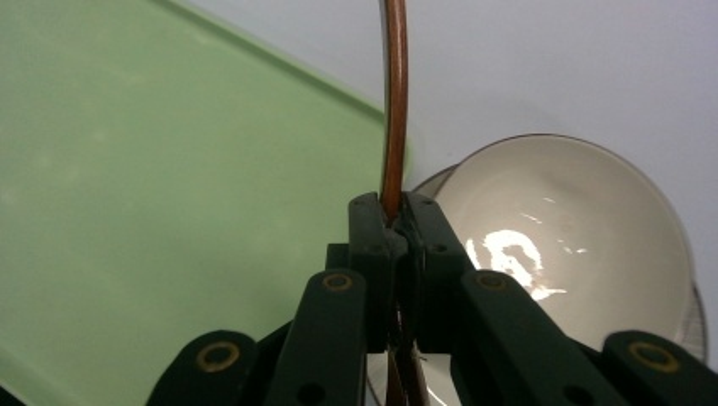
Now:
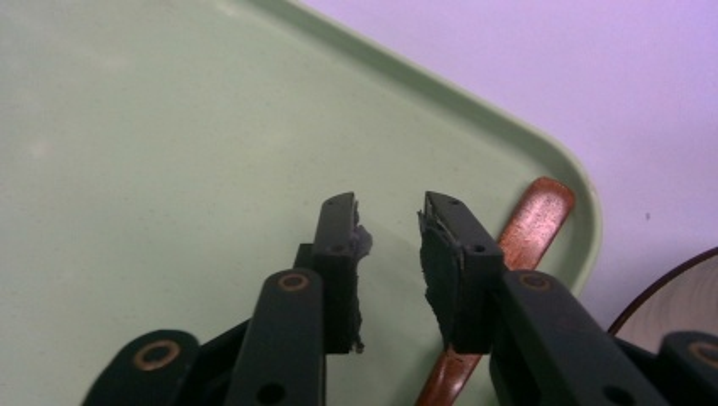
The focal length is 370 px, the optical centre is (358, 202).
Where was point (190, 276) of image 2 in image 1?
[196, 202]
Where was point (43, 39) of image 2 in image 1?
[91, 67]
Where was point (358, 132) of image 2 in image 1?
[285, 115]
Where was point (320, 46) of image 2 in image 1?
[261, 62]
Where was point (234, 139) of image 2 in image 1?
[214, 123]
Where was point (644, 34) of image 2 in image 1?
[460, 41]
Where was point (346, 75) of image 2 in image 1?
[277, 79]
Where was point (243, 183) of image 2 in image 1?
[221, 149]
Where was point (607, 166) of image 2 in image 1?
[430, 126]
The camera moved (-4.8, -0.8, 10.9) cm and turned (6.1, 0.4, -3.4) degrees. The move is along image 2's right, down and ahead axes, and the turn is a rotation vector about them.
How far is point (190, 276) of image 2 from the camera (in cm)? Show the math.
In image 1: (196, 202)
Lens distortion: small
Corrected for the turn = (196, 202) rotated by (-6.1, -0.4, 3.4) degrees = (191, 232)
Disparity in y = 232 − 276 = -44 px
Pixels from centre = 232 − 202 = 30 px
Depth = (focal length × move down − pixels from centre × move ahead) ÷ disparity = (370 × (-0.8) − 30 × 10.9) ÷ (-44) = (-296 − 327) ÷ (-44) = -623 ÷ (-44) = 14.2 cm
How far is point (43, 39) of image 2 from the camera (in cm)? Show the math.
In image 1: (91, 67)
Lens distortion: small
Corrected for the turn = (91, 67) rotated by (-6.1, -0.4, 3.4) degrees = (103, 95)
Disparity in x = 103 − 43 = 60 px
Pixels from centre = 103 − 358 = -255 px
Depth = (focal length × move right − pixels from centre × move ahead) ÷ disparity = (370 × (-4.8) − (-255) × 10.9) ÷ 60 = (-1776 − (-2779.5)) ÷ 60 = 1003.5 ÷ 60 = 16.7 cm
